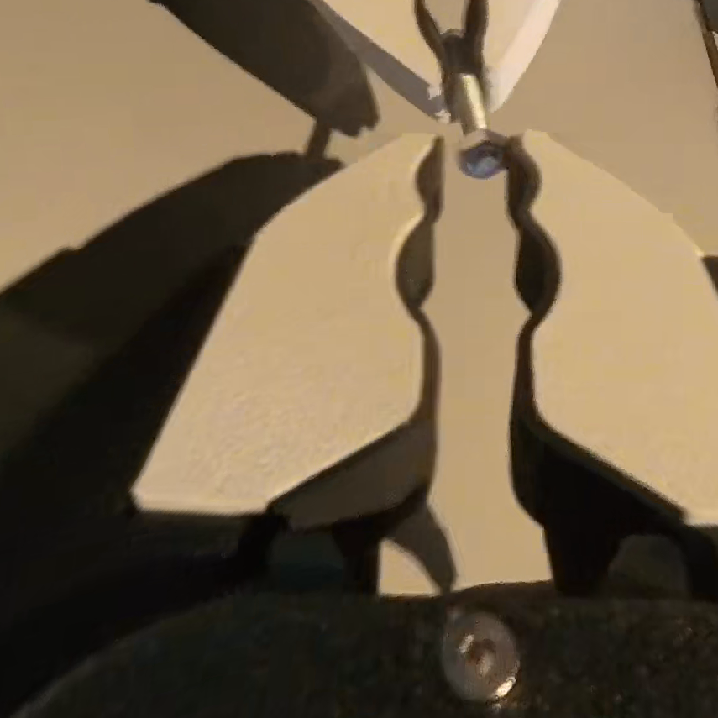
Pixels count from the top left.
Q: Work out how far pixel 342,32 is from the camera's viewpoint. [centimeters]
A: 13 centimeters from the camera.
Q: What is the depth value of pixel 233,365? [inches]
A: 3 inches or so.
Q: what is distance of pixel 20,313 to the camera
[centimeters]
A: Depth: 13 centimeters.
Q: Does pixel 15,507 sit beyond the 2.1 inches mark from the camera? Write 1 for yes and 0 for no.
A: 1
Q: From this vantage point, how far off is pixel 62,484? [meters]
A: 0.07 meters, roughly.
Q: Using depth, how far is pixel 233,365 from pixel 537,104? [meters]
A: Roughly 0.20 meters.
